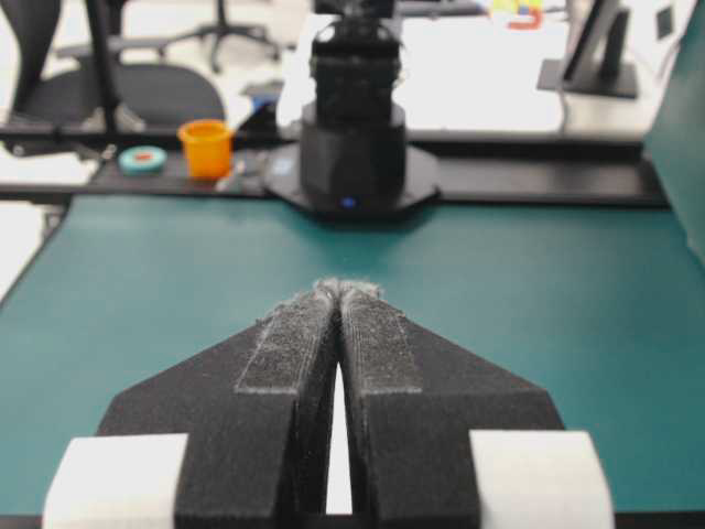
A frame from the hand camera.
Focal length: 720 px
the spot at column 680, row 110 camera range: 30.9 inches.
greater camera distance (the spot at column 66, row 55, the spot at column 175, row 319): The spot at column 66, row 55.
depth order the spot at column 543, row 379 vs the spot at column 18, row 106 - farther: The spot at column 18, row 106.
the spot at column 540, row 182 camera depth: 34.8 inches.
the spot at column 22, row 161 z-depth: 36.8 inches.
